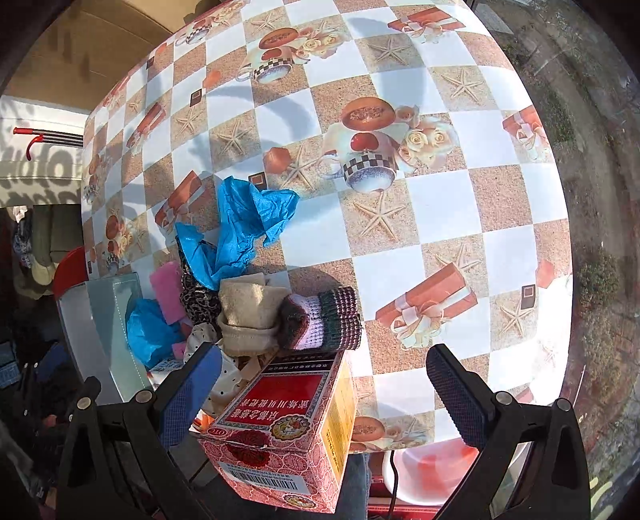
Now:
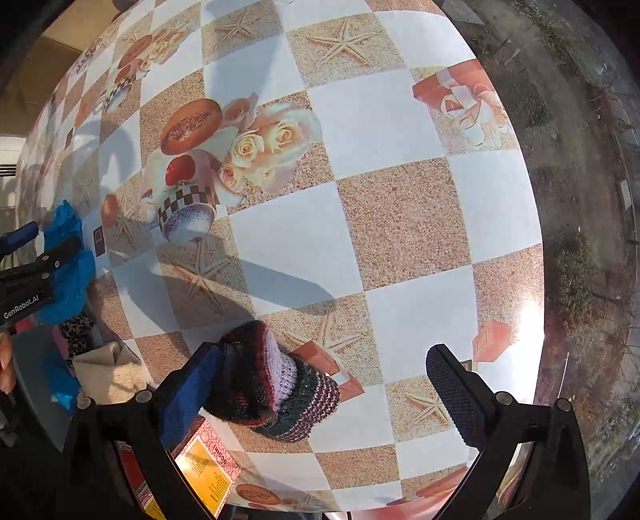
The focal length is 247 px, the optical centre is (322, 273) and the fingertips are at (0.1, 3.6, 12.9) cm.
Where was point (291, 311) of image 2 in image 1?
[443, 241]
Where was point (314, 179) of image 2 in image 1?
[456, 166]
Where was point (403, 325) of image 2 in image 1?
[501, 255]
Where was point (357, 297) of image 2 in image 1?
[478, 235]
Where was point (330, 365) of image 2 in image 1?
[460, 281]
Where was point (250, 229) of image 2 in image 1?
[420, 189]
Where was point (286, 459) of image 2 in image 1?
[405, 377]
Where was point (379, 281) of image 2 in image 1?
[489, 227]
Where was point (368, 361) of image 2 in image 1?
[482, 279]
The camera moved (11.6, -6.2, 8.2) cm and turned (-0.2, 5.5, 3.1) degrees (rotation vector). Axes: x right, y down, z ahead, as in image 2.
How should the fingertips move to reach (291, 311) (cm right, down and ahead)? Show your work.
Same point in image 1: (443, 241)
Lens distortion: too large to triangulate
Estimated depth ≈ 15.5 cm
Right of the camera = (x − centre x) × depth ÷ focal length = (291 − 322) × 15.5 ÷ 247 = -1.9 cm
Down from the camera = (y − centre y) × depth ÷ focal length = (311 − 273) × 15.5 ÷ 247 = 2.4 cm
Offset = (right, down, depth) − fingertips = (-1.9, 2.4, 15.5) − (0.1, 3.6, 12.9) = (-2.0, -1.2, 2.6) cm
Between the fingers? no
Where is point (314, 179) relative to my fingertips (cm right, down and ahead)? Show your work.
Same point in image 1: (456, 166)
Lens distortion: too large to triangulate
Estimated depth ≈ 13.8 cm
Right of the camera ≈ -0.5 cm
Down from the camera ≈ -5.6 cm
Offset = (right, down, depth) − fingertips = (-0.5, -5.6, 13.8) − (0.1, 3.6, 12.9) = (-0.6, -9.2, 0.9) cm
Between the fingers? no
